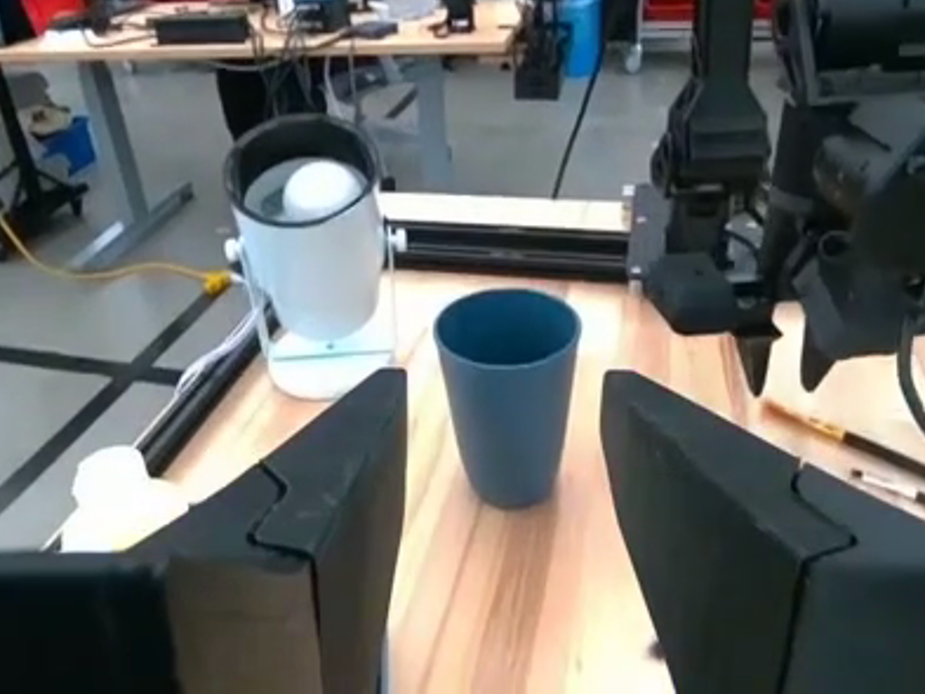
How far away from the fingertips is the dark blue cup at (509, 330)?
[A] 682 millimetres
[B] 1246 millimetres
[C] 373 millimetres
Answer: [C] 373 millimetres
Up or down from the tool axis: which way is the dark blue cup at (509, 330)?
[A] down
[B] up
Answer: [A] down
